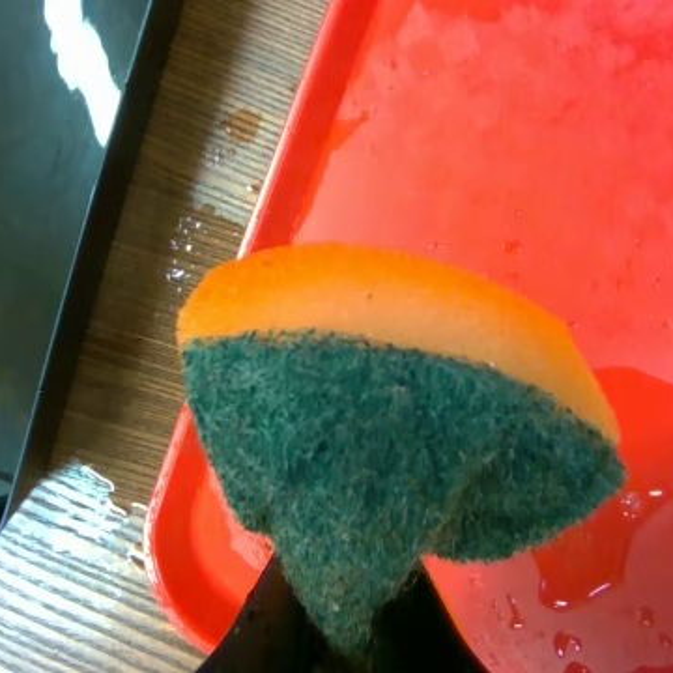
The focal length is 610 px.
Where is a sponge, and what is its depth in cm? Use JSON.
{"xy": [404, 414], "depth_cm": 6.4}
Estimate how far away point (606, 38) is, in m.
0.21
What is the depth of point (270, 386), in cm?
6.6
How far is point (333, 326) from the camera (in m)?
0.07
